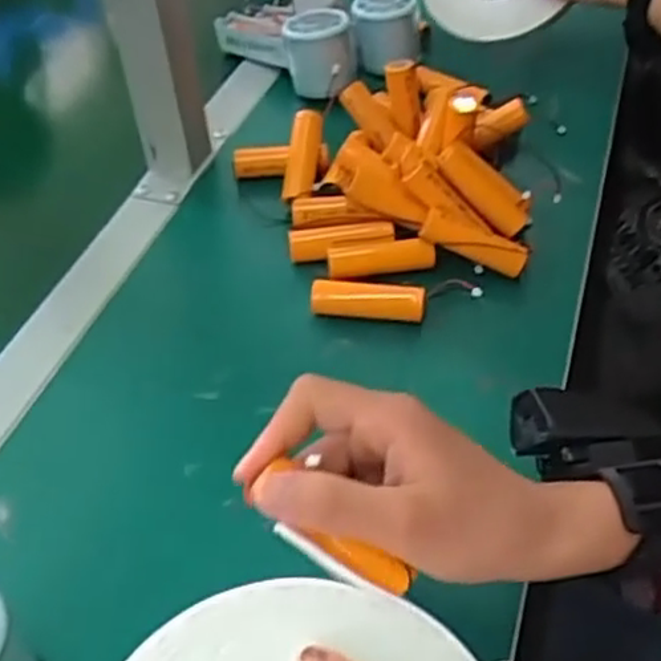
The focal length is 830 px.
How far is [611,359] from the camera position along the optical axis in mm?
723

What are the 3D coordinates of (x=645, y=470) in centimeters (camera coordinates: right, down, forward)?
(13.5, 6.0, 34.9)

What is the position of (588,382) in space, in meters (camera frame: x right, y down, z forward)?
(0.228, 0.046, 0.720)

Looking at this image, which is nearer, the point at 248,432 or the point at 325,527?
the point at 325,527

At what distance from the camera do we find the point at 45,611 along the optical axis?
0.43 m

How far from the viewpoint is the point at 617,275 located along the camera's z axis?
74.3cm

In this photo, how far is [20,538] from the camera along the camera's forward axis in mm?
444

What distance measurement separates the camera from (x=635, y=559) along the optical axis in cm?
33.1

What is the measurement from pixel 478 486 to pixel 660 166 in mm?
507

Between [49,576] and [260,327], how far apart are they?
0.613 feet

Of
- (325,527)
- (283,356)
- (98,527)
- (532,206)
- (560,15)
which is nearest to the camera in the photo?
(325,527)

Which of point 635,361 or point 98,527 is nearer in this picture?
point 98,527

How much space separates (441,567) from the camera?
1.028ft

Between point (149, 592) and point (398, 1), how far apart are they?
0.53 meters

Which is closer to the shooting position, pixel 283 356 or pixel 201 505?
pixel 201 505

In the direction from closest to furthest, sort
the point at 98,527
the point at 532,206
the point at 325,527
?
1. the point at 325,527
2. the point at 98,527
3. the point at 532,206

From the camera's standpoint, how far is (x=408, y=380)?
506 mm

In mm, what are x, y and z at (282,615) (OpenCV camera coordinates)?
(-17, 103, 304)

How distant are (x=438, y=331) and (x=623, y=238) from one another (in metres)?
0.32

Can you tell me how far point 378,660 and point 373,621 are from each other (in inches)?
0.51

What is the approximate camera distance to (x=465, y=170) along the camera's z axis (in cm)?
56.1

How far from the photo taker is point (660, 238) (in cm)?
73.9

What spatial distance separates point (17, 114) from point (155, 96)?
1008mm
